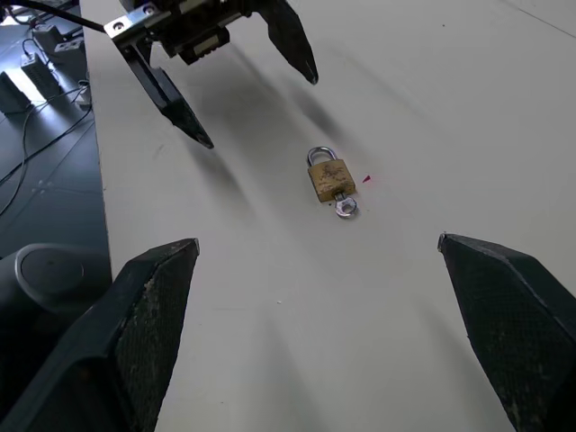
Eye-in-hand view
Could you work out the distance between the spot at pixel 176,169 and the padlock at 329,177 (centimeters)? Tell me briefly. Roughly 11.2 centimetres.
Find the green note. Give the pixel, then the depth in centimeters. I don't see a green note.
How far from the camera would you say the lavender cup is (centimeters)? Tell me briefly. I can't see the lavender cup here.
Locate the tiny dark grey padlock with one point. The camera can't see the tiny dark grey padlock from here.
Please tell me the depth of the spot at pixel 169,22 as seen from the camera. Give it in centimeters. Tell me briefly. It's about 21.6 centimetres away.
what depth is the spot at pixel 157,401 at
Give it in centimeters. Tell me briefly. I'd say 7.2 centimetres.
